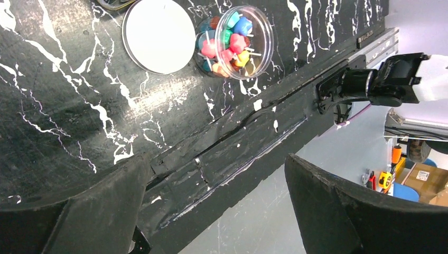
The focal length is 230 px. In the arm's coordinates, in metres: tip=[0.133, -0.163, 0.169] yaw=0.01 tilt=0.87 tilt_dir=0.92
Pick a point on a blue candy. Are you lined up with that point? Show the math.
Blue candy: pixel (243, 26)
Where the gripper would land if lowered straight down: (140, 119)
Error right in the picture ≈ 0.115 m
Error up in the picture ≈ 0.110 m
Picture right, in the arm's axes = (cos(yaw), sin(yaw)) = (cos(0.01), sin(0.01)) = (1.000, 0.010)
Picture up, in the arm's axes = (-sin(yaw), cos(yaw)) = (-0.010, 1.000)
Move = error right × picture right + error up × picture up = 0.115 × (1.000, 0.010) + 0.110 × (-0.010, 1.000) = (0.114, 0.111) m
Goal = tip + move = (0.133, -0.163) + (0.114, 0.111) = (0.247, -0.052) m
Length of the move = √(0.114² + 0.111²) = 0.159 m
Lined up (within 0.02 m)? 0.159 ≥ 0.02, so no
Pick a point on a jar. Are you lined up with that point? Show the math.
Jar: pixel (234, 52)
Where the gripper would land if lowered straight down: (140, 119)
Error right in the picture ≈ 0.107 m
Error up in the picture ≈ 0.080 m
Picture right, in the arm's axes = (cos(yaw), sin(yaw)) = (cos(0.01), sin(0.01)) = (1.000, 0.010)
Picture up, in the arm's axes = (-sin(yaw), cos(yaw)) = (-0.010, 1.000)
Move = error right × picture right + error up × picture up = 0.107 × (1.000, 0.010) + 0.080 × (-0.010, 1.000) = (0.106, 0.081) m
Goal = tip + move = (0.133, -0.163) + (0.106, 0.081) = (0.239, -0.082) m
Length of the move = √(0.106² + 0.081²) = 0.133 m
Lined up (within 0.02 m)? 0.133 ≥ 0.02, so no
